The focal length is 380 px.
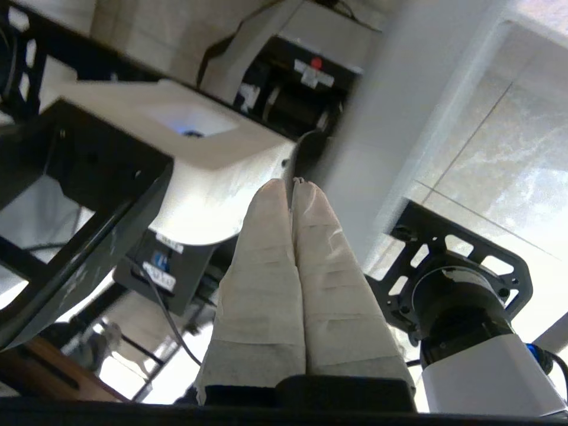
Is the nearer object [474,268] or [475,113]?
[474,268]

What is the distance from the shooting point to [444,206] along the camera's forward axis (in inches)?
47.45

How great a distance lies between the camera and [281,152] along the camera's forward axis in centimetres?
41.2

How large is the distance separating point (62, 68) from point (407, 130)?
0.492 meters

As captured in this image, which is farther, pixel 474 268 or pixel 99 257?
pixel 474 268

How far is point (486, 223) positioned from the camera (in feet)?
3.908

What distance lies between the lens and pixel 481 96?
1064 mm

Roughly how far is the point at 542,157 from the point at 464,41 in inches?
45.53

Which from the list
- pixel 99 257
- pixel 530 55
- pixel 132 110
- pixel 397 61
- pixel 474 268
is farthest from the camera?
pixel 530 55

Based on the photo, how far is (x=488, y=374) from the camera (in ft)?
1.100

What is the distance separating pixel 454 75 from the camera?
12.8 centimetres

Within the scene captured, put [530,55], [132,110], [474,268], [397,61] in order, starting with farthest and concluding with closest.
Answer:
[530,55]
[474,268]
[132,110]
[397,61]

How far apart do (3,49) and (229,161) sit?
0.376 meters

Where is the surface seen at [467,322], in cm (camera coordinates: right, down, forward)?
(17.4, 10.4, 37.7)

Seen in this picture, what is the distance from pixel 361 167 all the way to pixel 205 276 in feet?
1.335

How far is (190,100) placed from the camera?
424 millimetres

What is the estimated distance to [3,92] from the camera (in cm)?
46.3

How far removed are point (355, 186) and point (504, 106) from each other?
1.097 m

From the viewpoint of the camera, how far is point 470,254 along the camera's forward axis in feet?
1.502

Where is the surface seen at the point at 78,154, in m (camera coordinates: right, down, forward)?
(-0.132, -0.038, 0.235)

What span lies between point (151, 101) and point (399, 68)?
0.272 metres

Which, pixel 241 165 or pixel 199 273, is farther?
pixel 199 273

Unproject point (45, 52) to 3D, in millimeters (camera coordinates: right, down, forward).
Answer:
(-302, -204, 459)
